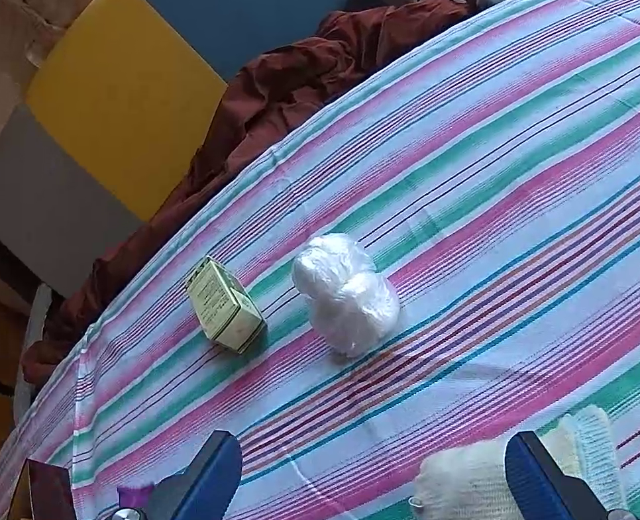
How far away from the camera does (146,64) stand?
759 millimetres

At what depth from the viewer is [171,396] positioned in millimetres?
295

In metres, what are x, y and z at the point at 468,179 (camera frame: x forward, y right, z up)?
(0.235, 0.089, 0.051)

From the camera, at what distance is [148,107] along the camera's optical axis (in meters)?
0.809

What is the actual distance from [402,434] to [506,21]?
0.364 m

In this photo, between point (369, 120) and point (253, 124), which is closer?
point (369, 120)

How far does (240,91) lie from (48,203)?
0.696 metres

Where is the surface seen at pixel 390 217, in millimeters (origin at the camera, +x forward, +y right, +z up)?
(255, 44, 27)

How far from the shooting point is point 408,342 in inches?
7.91

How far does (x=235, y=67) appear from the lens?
796 mm

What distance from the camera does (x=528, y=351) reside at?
0.526ft

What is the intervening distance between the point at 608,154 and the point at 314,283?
0.183m

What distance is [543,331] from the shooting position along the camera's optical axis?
0.526 ft

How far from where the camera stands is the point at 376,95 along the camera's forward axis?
1.135 feet

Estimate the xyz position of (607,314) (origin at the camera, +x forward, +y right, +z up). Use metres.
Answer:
(0.145, 0.126, -0.020)

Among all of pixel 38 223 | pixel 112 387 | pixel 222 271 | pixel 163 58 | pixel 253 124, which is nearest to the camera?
pixel 222 271

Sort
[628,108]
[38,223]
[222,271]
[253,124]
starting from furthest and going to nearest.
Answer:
[38,223]
[253,124]
[222,271]
[628,108]

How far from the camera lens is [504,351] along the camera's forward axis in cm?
16.7

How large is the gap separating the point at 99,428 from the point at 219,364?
190 millimetres

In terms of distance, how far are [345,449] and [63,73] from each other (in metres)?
0.988

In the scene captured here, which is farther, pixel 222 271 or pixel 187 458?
pixel 222 271

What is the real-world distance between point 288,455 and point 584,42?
1.197 ft

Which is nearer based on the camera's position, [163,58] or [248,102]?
[248,102]
